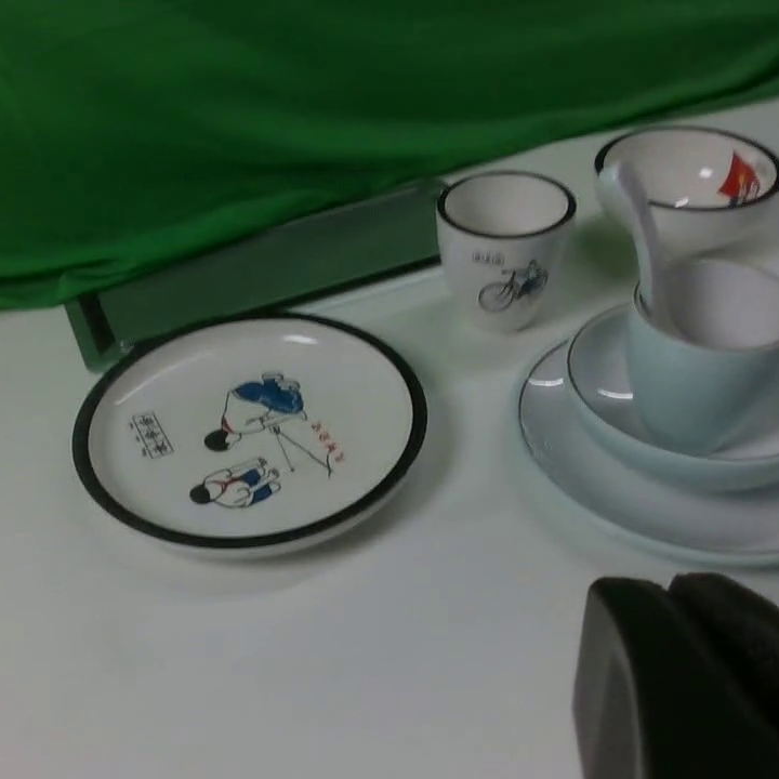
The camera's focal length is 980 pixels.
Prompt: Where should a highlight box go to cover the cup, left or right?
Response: Right

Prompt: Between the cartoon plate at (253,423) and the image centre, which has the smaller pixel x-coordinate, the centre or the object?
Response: The object

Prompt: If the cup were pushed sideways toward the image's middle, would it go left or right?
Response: Left

